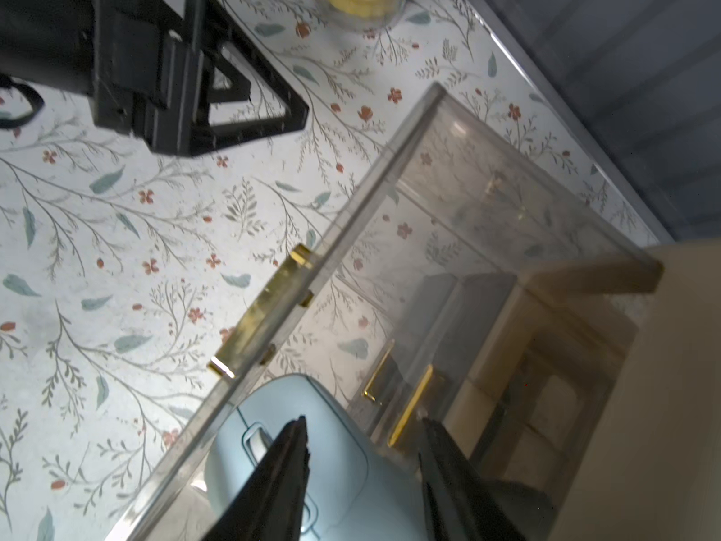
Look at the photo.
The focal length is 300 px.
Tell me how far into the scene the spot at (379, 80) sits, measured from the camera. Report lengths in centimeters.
32.9cm

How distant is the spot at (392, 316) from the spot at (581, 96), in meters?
0.349m

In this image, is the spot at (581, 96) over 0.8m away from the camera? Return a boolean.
false

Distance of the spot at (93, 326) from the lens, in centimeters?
27.4cm

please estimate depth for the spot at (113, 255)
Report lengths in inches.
11.0in

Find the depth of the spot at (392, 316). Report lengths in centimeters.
31.3cm

